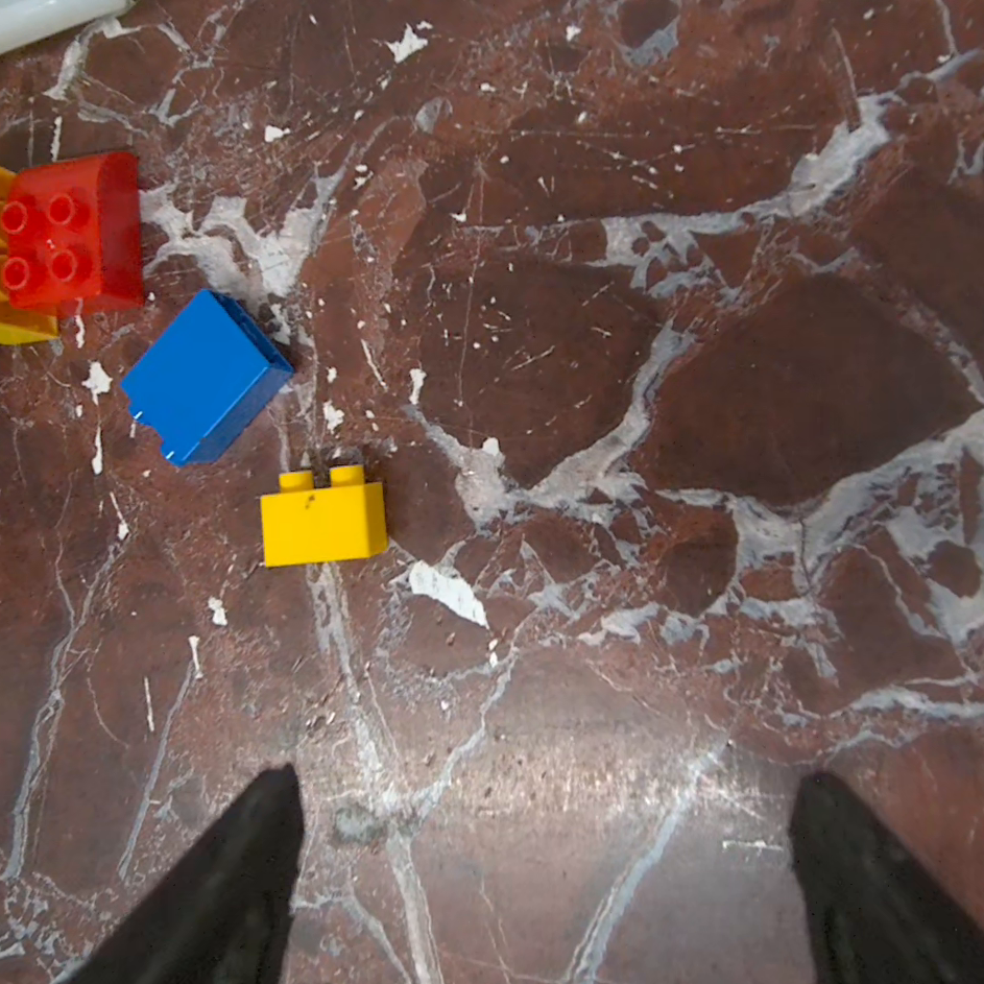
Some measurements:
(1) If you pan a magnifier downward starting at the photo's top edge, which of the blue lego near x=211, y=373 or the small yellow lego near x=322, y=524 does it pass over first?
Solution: the blue lego
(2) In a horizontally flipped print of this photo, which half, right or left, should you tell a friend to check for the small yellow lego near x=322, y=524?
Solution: right
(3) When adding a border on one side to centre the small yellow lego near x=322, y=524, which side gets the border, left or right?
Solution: left
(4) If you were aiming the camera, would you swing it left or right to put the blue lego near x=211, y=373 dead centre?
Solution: left
